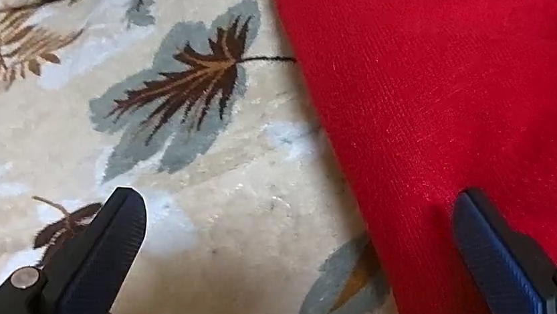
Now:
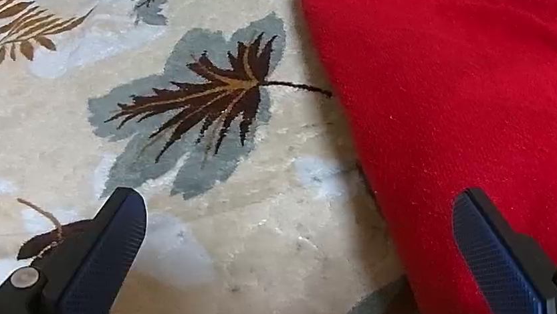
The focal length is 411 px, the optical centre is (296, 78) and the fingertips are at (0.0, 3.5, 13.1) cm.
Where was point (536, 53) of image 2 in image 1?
out of view
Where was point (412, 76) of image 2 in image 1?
[370, 30]
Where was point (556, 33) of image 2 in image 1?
out of view
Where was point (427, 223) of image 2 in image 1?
[389, 175]
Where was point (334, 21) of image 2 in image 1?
out of view
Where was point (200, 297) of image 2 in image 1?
[182, 262]
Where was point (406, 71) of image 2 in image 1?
[364, 27]
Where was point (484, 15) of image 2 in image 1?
out of view
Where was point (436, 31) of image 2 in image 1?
out of view
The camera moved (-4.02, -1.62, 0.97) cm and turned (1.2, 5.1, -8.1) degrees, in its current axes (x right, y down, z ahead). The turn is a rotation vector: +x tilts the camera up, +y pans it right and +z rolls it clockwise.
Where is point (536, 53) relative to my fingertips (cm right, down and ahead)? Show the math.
Match in image 1: out of view, so can't triangulate
Depth by eye ~ 19.5 cm
Right of the camera ~ 13.0 cm
Down from the camera ~ -1.3 cm
From the fingertips = (right, down, depth) - fingertips = (13.0, -1.3, 19.5) - (0.0, 3.5, 13.1) = (13.0, -4.8, 6.4) cm
If I closed now, would that point be between the fingertips? no
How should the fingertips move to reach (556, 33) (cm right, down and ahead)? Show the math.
Match in image 1: out of view, so can't triangulate
Depth by eye ~ 20.2 cm
Right of the camera ~ 15.0 cm
Down from the camera ~ -2.6 cm
From the fingertips = (right, down, depth) - fingertips = (15.0, -2.6, 20.2) - (0.0, 3.5, 13.1) = (15.0, -6.1, 7.1) cm
If I closed now, would that point be between the fingertips? no
